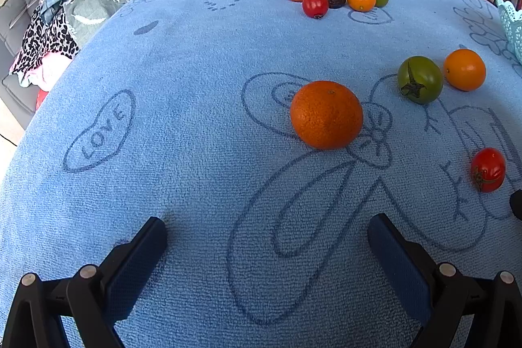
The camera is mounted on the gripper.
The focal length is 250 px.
How wide should I open the fingers to get around the rough mandarin?
39mm
I'm trying to figure out if the green tomato or the rough mandarin is closer to the camera. Which?
The rough mandarin
How far does the camera sit from the blue towel-covered table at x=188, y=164?
136mm
Judging from the image, how far is the rough mandarin at x=326, y=115 from the blue towel-covered table?
79mm
